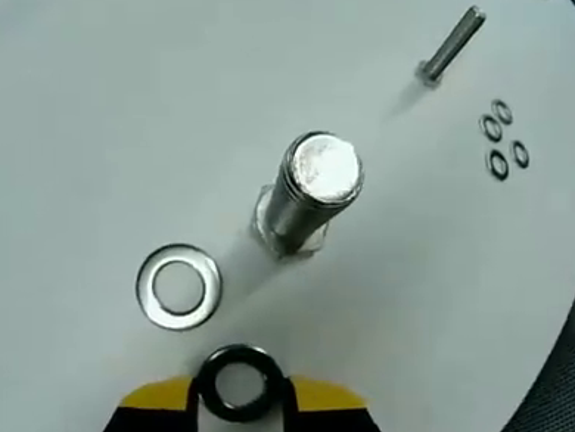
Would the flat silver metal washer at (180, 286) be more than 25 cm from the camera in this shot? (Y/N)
N
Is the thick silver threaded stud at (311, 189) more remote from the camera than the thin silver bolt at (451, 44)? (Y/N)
N
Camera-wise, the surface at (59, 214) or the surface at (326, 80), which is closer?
the surface at (59, 214)
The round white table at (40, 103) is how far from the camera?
around 13.1 cm
